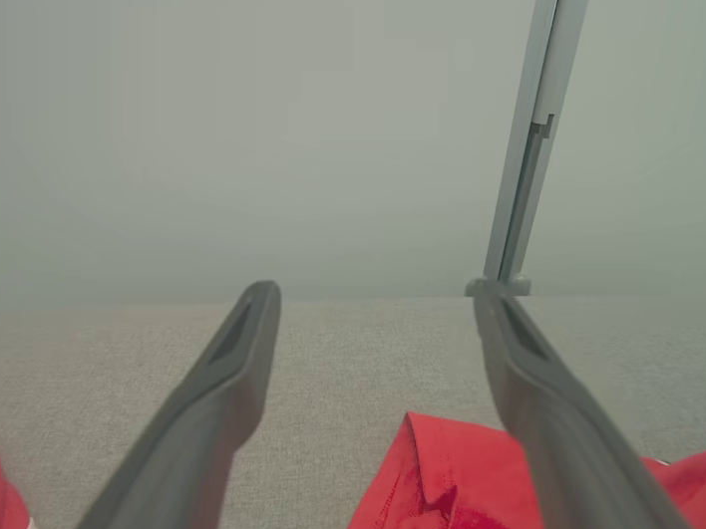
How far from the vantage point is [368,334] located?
1.339ft

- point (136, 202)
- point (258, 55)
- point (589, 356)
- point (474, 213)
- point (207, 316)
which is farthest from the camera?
point (474, 213)

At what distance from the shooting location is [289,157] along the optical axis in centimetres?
65.5

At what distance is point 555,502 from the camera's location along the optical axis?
0.217 ft

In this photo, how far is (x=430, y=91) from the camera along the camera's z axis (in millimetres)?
639

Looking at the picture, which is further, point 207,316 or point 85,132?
point 85,132

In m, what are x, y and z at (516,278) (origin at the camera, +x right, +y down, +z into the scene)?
(0.272, 0.024, 0.801)

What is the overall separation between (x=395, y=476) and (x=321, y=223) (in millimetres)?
473

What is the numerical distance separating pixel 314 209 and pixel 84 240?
307 mm

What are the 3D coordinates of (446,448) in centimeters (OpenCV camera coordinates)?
(5.2, 10.3, 27.0)

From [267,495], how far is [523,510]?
129 millimetres

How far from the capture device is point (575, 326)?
16.78 inches

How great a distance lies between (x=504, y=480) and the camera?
0.257 m

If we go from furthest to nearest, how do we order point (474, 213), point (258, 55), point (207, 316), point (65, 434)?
1. point (474, 213)
2. point (258, 55)
3. point (207, 316)
4. point (65, 434)

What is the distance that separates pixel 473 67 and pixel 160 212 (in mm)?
456

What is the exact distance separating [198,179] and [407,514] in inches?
20.67

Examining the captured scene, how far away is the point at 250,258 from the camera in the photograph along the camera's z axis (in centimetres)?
71.3

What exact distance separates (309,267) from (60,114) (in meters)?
0.365

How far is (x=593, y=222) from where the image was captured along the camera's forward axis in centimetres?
76.9

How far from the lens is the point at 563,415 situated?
69 millimetres

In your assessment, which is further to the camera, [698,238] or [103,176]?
[698,238]

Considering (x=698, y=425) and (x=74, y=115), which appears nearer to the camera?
(x=698, y=425)

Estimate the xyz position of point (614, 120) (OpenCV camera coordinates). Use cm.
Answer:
(38.5, -21.3, 69.2)
